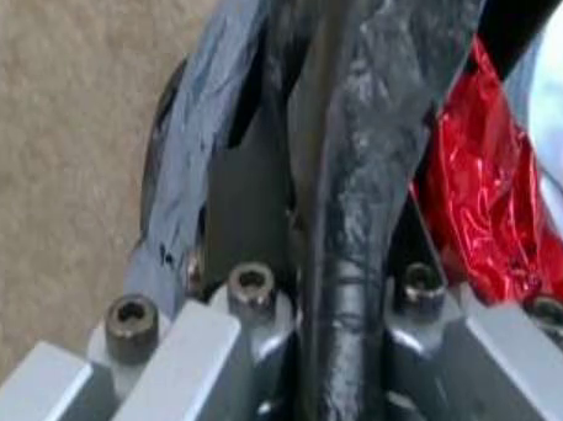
- the red crumpled wrapper @ (513, 239) range from camera: 163 millimetres
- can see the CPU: no
- estimated depth of point (0, 6): 351 millimetres
- Euclidean point (271, 345)–point (46, 22): 325 millimetres
